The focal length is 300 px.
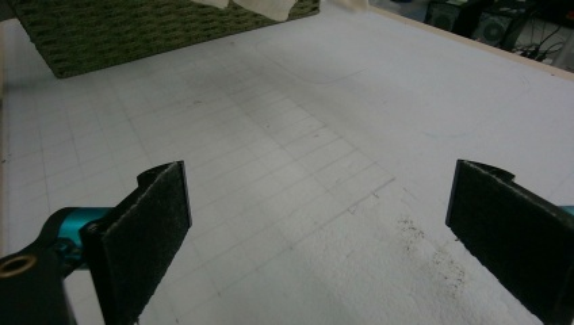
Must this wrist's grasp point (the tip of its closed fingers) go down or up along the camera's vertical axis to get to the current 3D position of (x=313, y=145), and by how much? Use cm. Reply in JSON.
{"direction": "up", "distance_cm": 2.0}

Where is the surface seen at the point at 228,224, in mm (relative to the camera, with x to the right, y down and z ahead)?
(-38, 40, 191)

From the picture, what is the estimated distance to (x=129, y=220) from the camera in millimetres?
63

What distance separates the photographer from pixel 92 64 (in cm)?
34.4

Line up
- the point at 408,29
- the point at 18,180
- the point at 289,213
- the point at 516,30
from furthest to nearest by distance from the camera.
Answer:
the point at 516,30
the point at 408,29
the point at 18,180
the point at 289,213

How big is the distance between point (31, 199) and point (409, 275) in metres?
0.259

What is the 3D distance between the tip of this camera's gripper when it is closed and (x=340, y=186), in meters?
0.105

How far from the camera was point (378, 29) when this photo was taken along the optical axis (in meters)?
0.423

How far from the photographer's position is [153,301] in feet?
0.514

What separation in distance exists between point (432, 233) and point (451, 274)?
0.026 m

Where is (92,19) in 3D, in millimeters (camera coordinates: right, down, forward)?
(-213, -157, 321)

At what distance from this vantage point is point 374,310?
5.95 inches

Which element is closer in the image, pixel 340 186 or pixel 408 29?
pixel 340 186

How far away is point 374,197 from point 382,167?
31 mm

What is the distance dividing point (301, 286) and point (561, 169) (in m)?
0.215

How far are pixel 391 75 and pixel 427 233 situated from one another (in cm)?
20.3

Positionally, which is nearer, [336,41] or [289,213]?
[289,213]

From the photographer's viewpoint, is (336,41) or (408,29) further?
(408,29)

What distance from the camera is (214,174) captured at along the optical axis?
22.4cm

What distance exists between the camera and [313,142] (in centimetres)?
24.7

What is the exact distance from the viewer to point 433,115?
271 millimetres

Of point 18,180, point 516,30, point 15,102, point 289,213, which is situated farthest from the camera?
point 516,30

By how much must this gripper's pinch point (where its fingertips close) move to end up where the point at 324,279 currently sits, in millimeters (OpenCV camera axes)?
(12, 59, 51)

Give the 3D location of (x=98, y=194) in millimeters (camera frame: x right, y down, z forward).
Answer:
(-137, 23, 212)

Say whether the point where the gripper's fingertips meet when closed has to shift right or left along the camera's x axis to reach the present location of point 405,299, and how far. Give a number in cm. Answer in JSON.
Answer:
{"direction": "right", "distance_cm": 5.4}

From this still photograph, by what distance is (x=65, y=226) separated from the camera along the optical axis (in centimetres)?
7.0

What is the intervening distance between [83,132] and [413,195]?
0.935 feet
